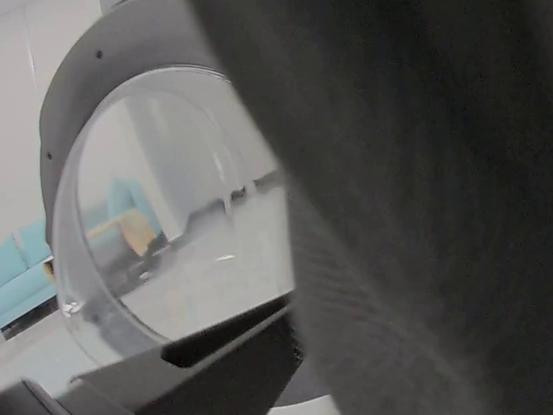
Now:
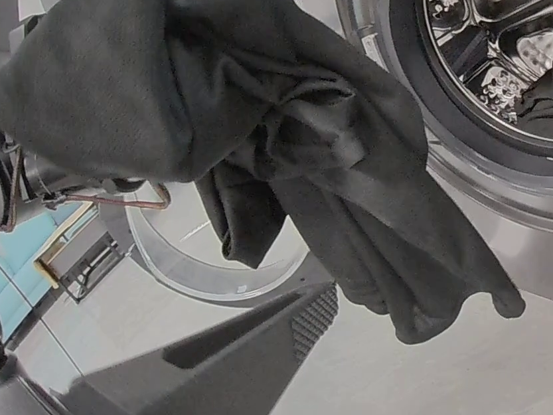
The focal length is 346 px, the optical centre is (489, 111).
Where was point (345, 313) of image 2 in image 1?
out of view
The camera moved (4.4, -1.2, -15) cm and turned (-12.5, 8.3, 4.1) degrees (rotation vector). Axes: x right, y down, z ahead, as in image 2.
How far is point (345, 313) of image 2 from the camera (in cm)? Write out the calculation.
Same point in image 1: out of view, so can't triangulate
Estimated depth ≈ 70.2 cm
